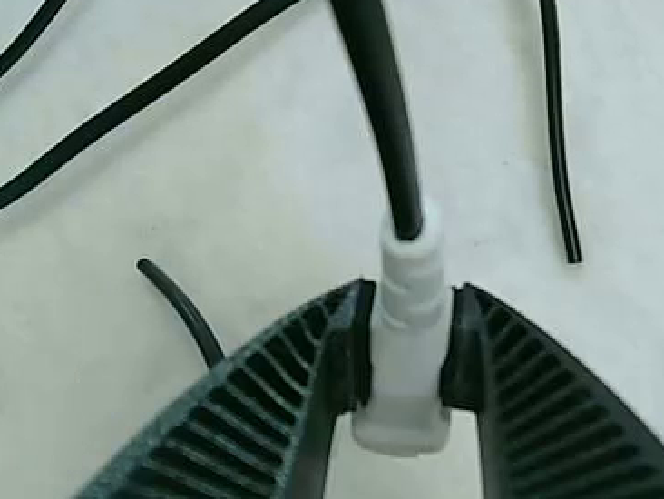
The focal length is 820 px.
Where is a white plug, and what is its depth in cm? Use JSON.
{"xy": [403, 363], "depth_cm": 12.5}
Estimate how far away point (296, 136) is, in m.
0.204
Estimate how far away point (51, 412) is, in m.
0.204
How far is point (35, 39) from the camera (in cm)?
23.1
